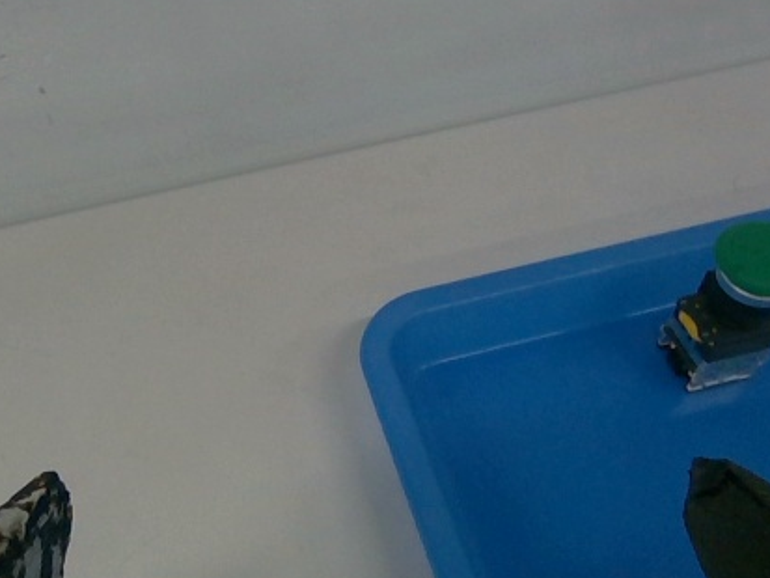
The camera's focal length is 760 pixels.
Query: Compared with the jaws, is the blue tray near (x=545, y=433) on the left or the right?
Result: right
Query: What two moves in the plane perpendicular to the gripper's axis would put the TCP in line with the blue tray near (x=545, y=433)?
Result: 9.1 cm to the right, 14.0 cm down
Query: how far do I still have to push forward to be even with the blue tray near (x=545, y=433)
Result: 18.9 cm
